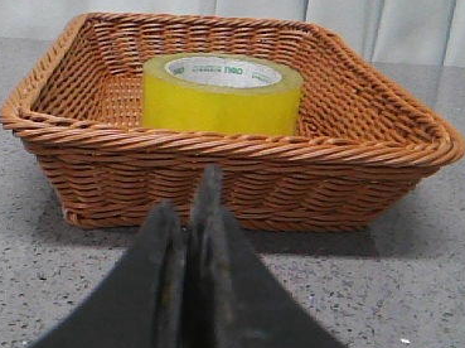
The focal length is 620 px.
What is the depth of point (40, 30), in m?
0.78
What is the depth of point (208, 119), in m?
0.38
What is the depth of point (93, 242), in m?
0.33
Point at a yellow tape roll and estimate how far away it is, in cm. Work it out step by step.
Pixel: (226, 93)
Opposite edges: (144, 90), (300, 95)
Apparent size = √((300 − 144)² + (95 − 90)²) = 156 px
True size ≈ 10.3 cm
Distance = focal length × true size ÷ apparent size = 620 × 10.3 ÷ 156 = 40.9 cm
